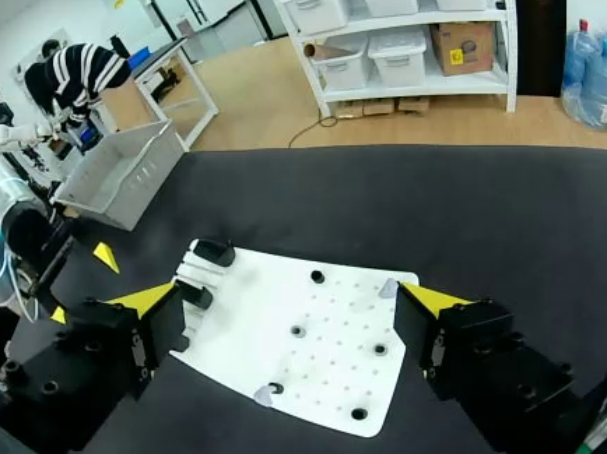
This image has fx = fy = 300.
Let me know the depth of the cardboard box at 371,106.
165.6 centimeters.
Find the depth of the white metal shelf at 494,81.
125.6 centimeters.
